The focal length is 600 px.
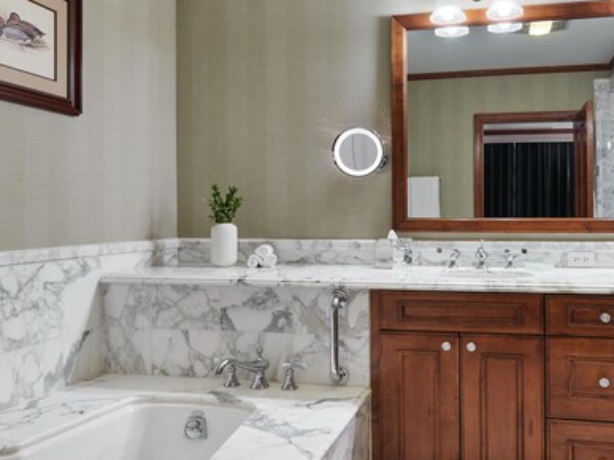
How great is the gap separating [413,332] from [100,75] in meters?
1.68

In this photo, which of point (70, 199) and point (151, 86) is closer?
point (70, 199)

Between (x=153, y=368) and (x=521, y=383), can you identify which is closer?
(x=521, y=383)

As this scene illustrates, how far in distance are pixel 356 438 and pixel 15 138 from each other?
1.57 metres

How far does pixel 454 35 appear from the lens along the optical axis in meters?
2.77

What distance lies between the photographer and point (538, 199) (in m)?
2.64

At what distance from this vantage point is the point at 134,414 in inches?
86.9

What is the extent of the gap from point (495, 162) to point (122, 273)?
1722 millimetres

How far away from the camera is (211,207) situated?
2961 millimetres

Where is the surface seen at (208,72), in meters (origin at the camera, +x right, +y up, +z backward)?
(-0.50, 0.81, -3.14)

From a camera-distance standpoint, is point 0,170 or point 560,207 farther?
point 560,207

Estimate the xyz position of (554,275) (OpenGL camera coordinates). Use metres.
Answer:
(1.01, -0.18, -2.37)

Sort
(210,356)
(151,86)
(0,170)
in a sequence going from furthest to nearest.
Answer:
1. (151,86)
2. (210,356)
3. (0,170)

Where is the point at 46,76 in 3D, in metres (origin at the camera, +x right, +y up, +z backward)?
(-0.94, 0.56, -2.29)

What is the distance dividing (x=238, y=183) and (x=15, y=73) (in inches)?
46.3

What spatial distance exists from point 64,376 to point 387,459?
1.29 m

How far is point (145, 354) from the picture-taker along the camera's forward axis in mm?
2601

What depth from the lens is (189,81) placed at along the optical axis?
317 cm

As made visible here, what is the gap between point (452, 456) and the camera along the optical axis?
2.19 metres

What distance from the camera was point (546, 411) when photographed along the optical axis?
2.09m

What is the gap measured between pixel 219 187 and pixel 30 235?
3.47ft

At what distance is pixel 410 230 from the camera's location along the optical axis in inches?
111

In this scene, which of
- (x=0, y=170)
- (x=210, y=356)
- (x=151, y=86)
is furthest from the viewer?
(x=151, y=86)
